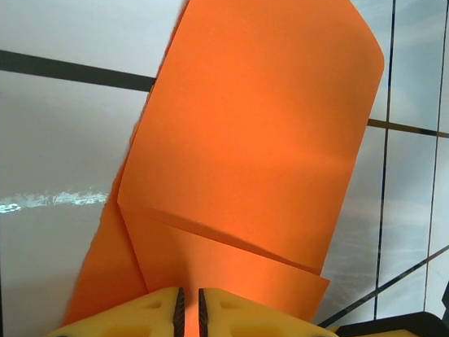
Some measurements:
Operator: L/R offset to the paper @ 254,142 from the tips?
A. 0.021 m to the right
B. 0.021 m to the left
Robot: A. 0.021 m to the right
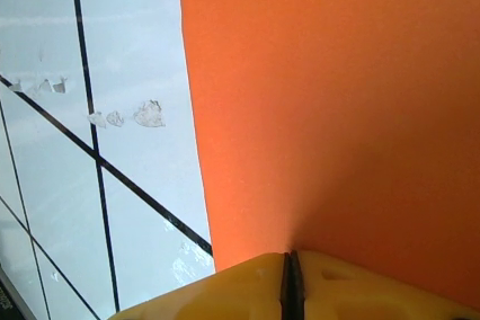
Operator: L/R offset to the sheet @ 409,38 from the tips?
Robot: 0.015 m to the right.
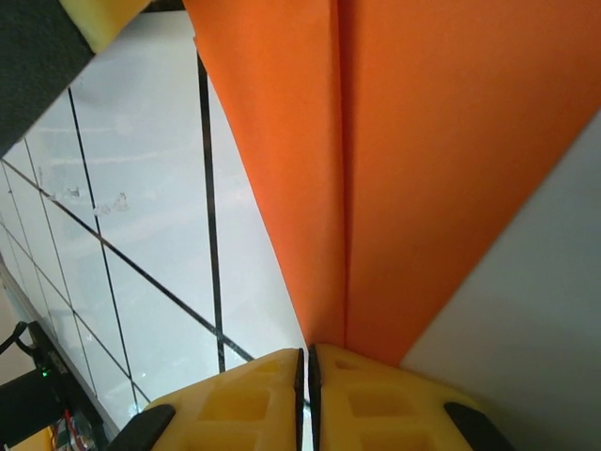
Operator: L/R offset to the paper @ 394,141 from the tips?
Robot: 0.014 m to the right.
